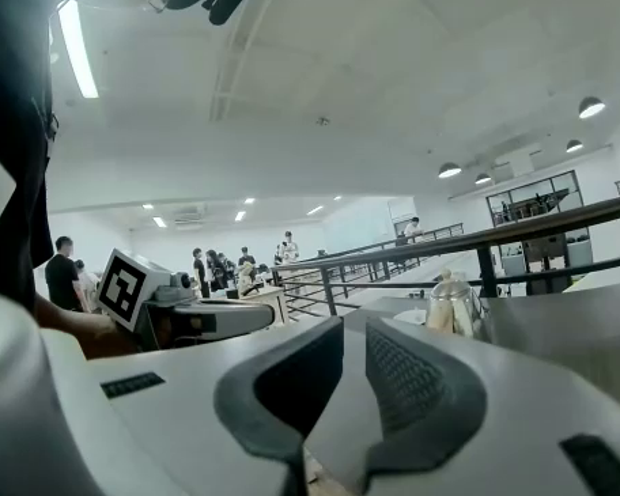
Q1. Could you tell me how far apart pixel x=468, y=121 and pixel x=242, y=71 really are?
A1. 4.61m

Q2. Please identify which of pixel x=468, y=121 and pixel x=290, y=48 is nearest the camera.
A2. pixel x=290, y=48

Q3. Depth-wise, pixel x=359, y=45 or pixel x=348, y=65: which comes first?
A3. pixel x=359, y=45

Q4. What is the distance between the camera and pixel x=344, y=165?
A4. 3.98m

